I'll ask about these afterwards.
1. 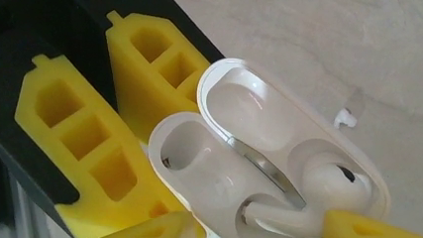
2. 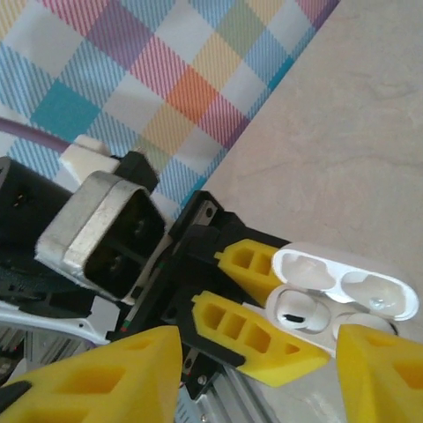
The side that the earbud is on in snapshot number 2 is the right.
